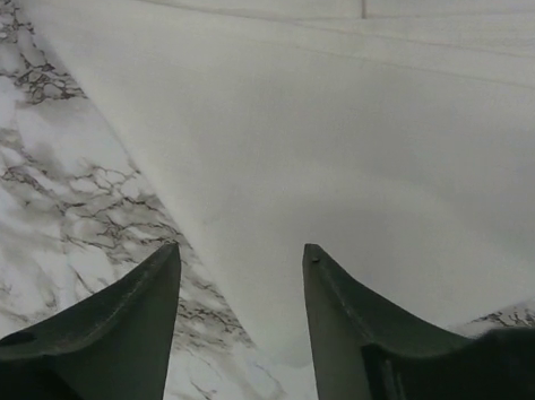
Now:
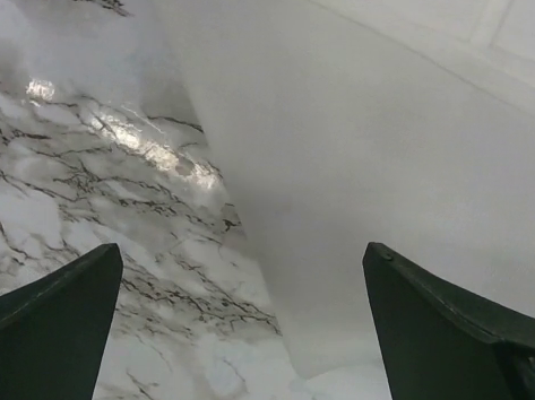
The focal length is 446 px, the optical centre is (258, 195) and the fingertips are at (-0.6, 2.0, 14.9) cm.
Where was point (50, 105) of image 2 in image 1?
[78, 179]
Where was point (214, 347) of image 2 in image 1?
[245, 354]
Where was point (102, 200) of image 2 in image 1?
[130, 243]
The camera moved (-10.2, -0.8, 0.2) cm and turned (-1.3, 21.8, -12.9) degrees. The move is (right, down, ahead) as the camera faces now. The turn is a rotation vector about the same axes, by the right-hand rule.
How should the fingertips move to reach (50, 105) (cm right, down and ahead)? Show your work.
Match in image 1: (78, 179)
Lens distortion: small
With the camera's turn undone = (78, 179) rotated by (1.3, -21.8, 12.9) degrees = (-155, 89)
Shift in x = -155 − 50 = -205 px
Pixels from centre = -155 − 258 = -413 px
Depth = (focal length × move right − pixels from centre × move ahead) / shift = (446 × (-10.2) − (-413) × 0.2) / (-205) = (-4549.2 − (-82.6)) / (-205) = -4466.6 / (-205) = 21.8 cm
Right of the camera = (x − centre x) × depth / focal length = (50 − 258) × 21.8 / 446 = -10.2 cm
Down from the camera = (y − centre y) × depth / focal length = (105 − 195) × 21.8 / 446 = -4.4 cm
Offset = (right, down, depth) − fingertips = (-10.2, -4.4, 21.8) − (-0.6, 2.0, 14.9) = (-9.6, -6.4, 6.9) cm
Between the fingers? no
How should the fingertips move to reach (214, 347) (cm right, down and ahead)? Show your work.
Match in image 1: (245, 354)
Lens distortion: small
With the camera's turn undone = (245, 354) rotated by (1.3, -21.8, 12.9) degrees = (27, 331)
Shift in x = 27 − 214 = -187 px
Pixels from centre = 27 − 258 = -231 px
Depth = (focal length × move right − pixels from centre × move ahead) / shift = (446 × (-10.2) − (-231) × 0.2) / (-187) = (-4549.2 − (-46.2)) / (-187) = -4503 / (-187) = 24.1 cm
Right of the camera = (x − centre x) × depth / focal length = (214 − 258) × 24.1 / 446 = -2.4 cm
Down from the camera = (y − centre y) × depth / focal length = (347 − 195) × 24.1 / 446 = 8.2 cm
Offset = (right, down, depth) − fingertips = (-2.4, 8.2, 24.1) − (-0.6, 2.0, 14.9) = (-1.8, 6.2, 9.2) cm
Between the fingers? no
